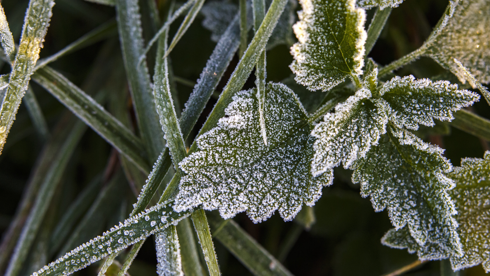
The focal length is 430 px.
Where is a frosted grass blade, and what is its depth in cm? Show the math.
Pixel: (93, 115)
Opposite edges: (39, 69), (149, 169)
Span in pixels = sqrt((149 - 39)**2 + (169 - 69)**2) = 149 px
Real span ~ 4.0 cm
Distance = focal length * real span / span in pixels = 430 * 4.0 / 149 = 11.5 cm
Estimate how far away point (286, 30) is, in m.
0.121
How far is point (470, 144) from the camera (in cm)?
14.5
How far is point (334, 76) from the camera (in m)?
0.094
